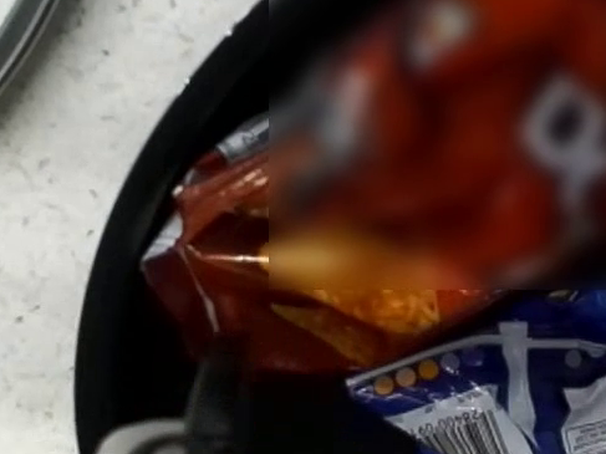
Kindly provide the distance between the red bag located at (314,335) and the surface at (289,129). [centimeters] Roughly 5.6 centimeters.
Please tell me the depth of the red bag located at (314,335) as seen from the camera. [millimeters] Estimated at 225 millimeters.
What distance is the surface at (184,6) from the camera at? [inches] Around 9.4 inches.
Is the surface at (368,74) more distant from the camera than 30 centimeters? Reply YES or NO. NO.
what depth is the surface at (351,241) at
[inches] Somewhere near 7.9 inches.
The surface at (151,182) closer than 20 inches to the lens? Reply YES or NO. YES.
